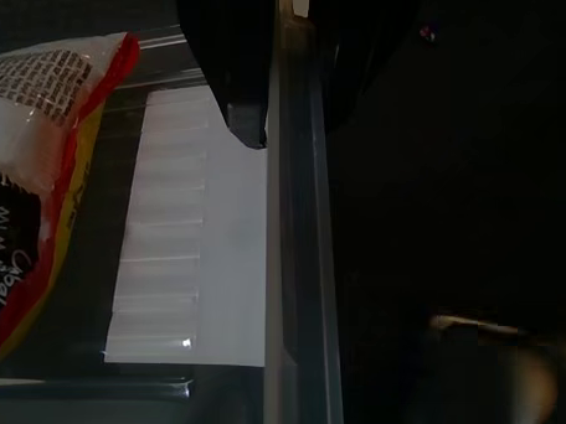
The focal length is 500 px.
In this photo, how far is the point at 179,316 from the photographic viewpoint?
6.15 inches

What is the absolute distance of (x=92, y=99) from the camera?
5.87 inches

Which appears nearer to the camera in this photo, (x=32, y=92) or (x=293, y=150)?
(x=293, y=150)

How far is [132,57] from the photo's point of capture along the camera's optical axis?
0.537 ft

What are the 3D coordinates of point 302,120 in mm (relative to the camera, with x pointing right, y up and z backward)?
(3, 15, -82)

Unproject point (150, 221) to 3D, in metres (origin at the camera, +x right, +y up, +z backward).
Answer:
(-0.045, -0.003, -0.167)

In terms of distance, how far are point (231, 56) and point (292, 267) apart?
34mm

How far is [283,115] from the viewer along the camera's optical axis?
3.17 inches

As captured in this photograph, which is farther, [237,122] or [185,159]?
[185,159]

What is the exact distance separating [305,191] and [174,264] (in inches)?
3.56

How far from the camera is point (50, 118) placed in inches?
5.23

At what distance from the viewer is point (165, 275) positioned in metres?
0.160

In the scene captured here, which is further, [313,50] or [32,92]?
[32,92]

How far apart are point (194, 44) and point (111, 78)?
0.092m

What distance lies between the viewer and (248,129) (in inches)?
3.70

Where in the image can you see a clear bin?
(292, 324)

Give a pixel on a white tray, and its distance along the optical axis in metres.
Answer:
[178, 249], 0.162 metres

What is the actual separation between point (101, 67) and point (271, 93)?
0.095 m

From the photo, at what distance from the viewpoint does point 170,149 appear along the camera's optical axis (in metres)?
0.176
